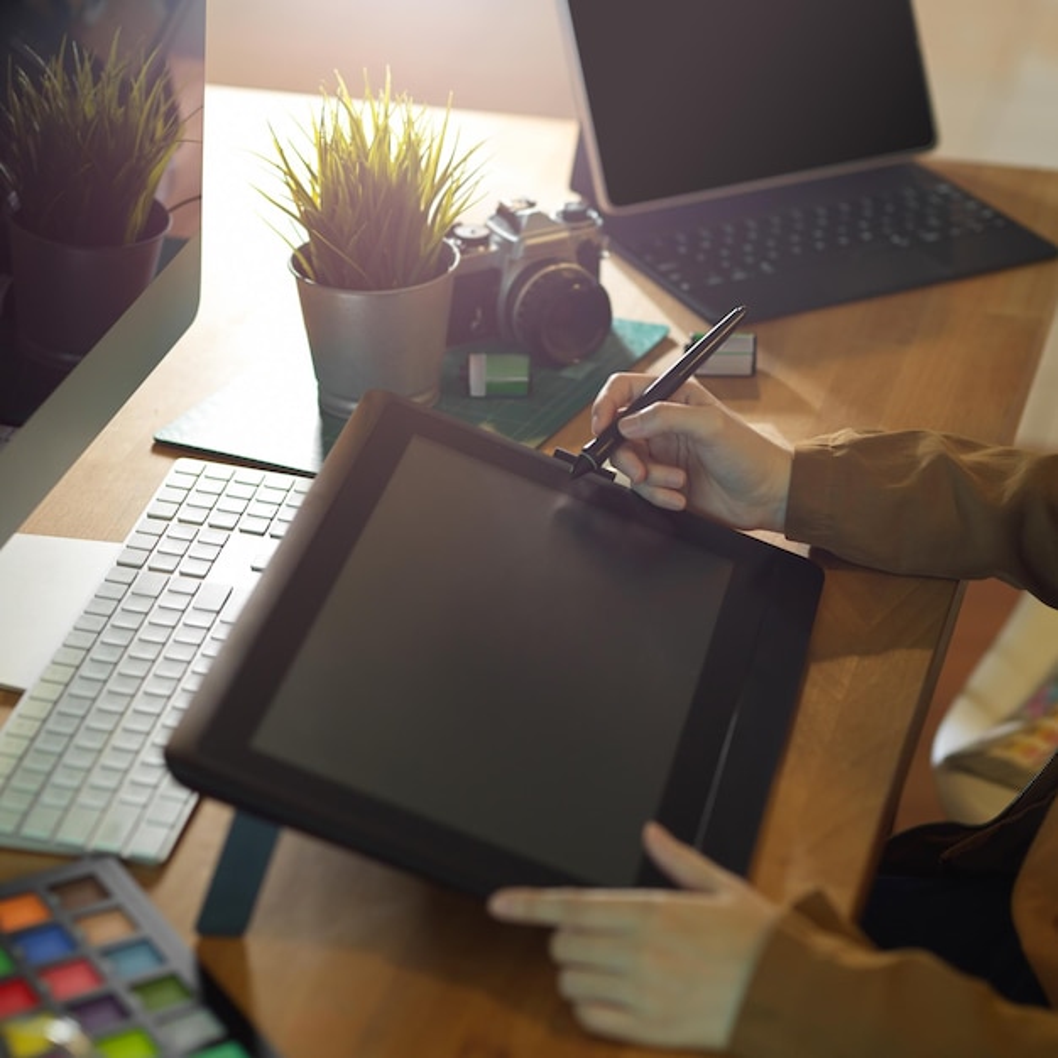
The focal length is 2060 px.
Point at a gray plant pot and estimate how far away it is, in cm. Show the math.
Location: (376, 338)
Opposite edges: (311, 354), (447, 321)
Size in pixels = √((447 - 311)² + (354 - 321)²) = 140 px
True size ≈ 9.9 cm
Depth = focal length × true size / size in pixels = 2060 × 9.9 / 140 = 145.7 cm
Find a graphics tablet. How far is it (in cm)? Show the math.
Location: (501, 666)
Opposite edges: (222, 651), (795, 681)
Size in pixels = √((795 - 222)² + (681 - 651)²) = 574 px
True size ≈ 33.1 cm
Depth = focal length × true size / size in pixels = 2060 × 33.1 / 574 = 118.8 cm
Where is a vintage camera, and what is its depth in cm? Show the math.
Location: (533, 281)
Opposite edges: (450, 235), (612, 318)
Size in pixels = √((612 - 450)² + (318 - 235)²) = 182 px
True size ≈ 13.9 cm
Depth = focal length × true size / size in pixels = 2060 × 13.9 / 182 = 157.3 cm
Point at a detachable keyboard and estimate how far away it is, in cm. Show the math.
Location: (822, 242)
Opposite edges: (626, 256), (1048, 242)
Size in pixels = √((1048 - 626)² + (256 - 242)²) = 422 px
True size ≈ 36.6 cm
Depth = focal length × true size / size in pixels = 2060 × 36.6 / 422 = 178.7 cm
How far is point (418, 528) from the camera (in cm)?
123.0
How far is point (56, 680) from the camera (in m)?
1.261
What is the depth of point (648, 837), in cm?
113.6
